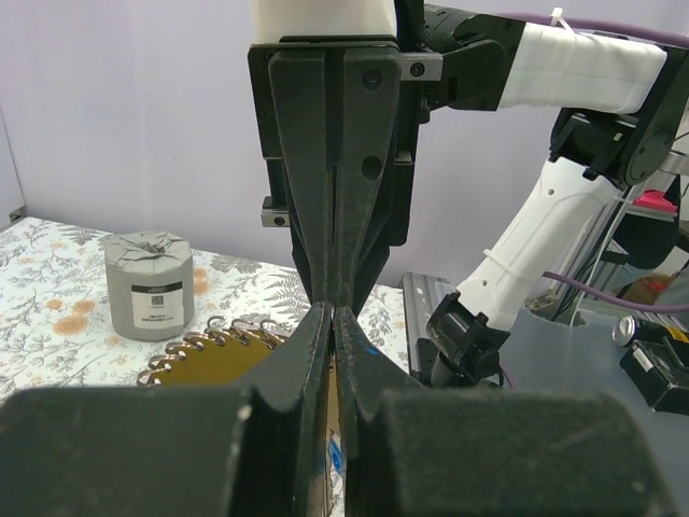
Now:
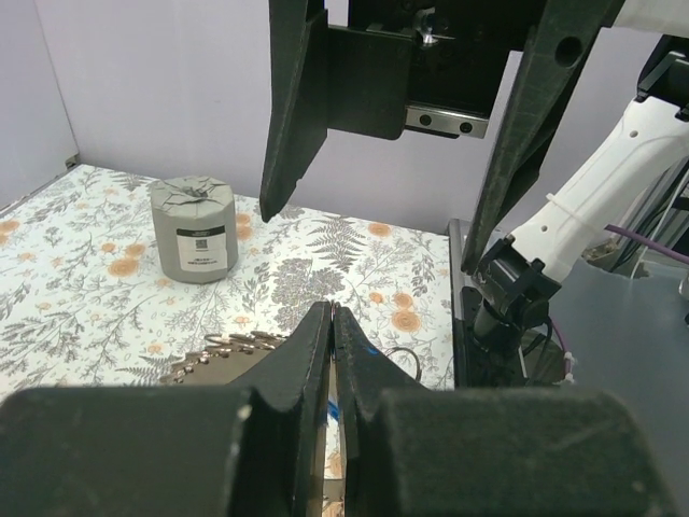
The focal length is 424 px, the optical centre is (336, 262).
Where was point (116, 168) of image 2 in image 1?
[66, 221]
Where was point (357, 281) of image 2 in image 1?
hidden
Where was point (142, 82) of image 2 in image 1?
[99, 137]
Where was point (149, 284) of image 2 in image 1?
[98, 343]
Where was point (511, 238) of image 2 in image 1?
[457, 293]
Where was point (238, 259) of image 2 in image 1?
[194, 314]
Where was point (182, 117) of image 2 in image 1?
[139, 173]
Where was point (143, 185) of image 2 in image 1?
[95, 239]
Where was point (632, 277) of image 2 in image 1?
[571, 325]
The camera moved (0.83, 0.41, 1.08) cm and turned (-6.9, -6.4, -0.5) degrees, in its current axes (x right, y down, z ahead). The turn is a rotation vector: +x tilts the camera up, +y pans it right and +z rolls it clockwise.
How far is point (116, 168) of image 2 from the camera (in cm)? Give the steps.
Match in image 1: (66, 221)
Lens distortion: small
Corrected for the turn = (66, 221) rotated by (6.9, 6.4, 0.5) degrees = (125, 171)
Disparity in x = 125 - 116 = 9 px, too small to triangulate
Depth by eye ~ 84.2 cm
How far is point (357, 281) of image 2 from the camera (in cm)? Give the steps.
Match in image 1: hidden, so can't triangulate
Depth by eye ~ 63.2 cm
